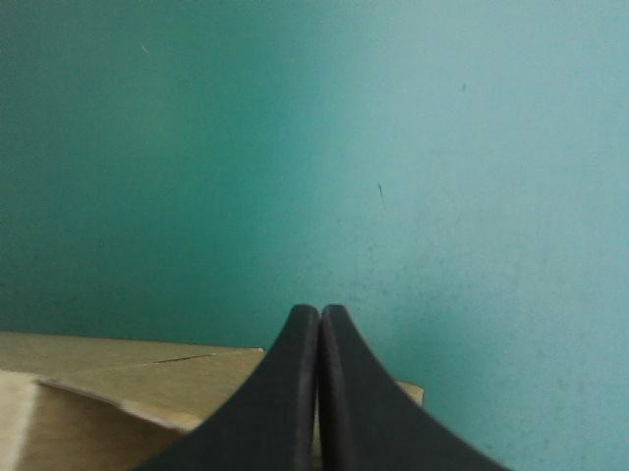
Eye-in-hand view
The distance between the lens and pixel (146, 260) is 0.342 metres.
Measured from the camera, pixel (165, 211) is 0.348 metres away.
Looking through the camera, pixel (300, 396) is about 0.079 metres away.
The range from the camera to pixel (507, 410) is 0.272 metres.
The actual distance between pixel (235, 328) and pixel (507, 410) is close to 0.168 metres.
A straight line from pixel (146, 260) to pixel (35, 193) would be 0.113 metres long.
